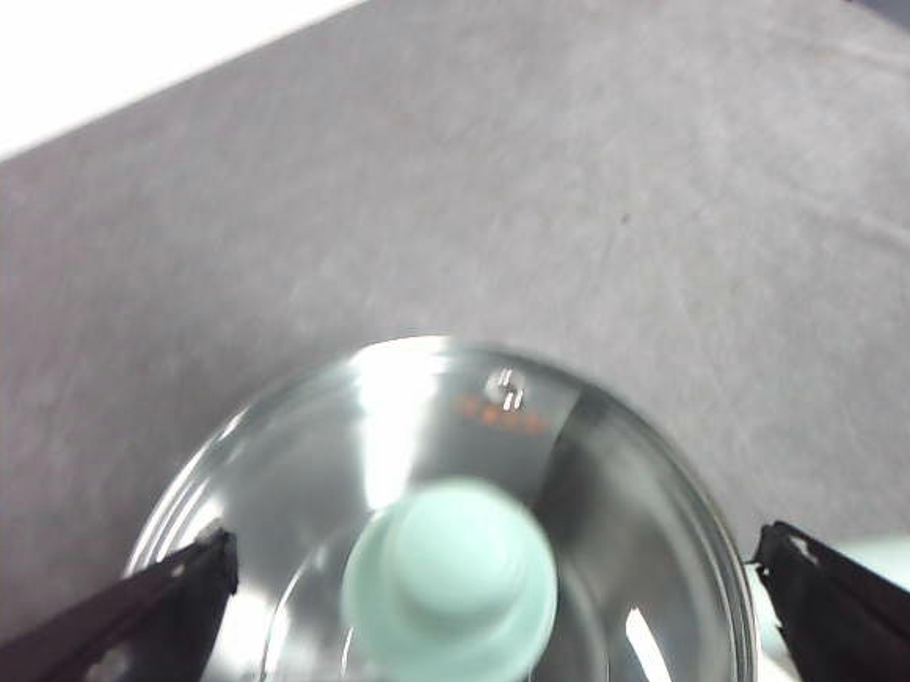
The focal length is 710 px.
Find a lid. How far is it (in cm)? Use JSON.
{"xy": [410, 455], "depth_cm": 22.6}
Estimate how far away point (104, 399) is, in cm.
35.4
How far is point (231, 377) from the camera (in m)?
0.37
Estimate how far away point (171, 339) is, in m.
0.38
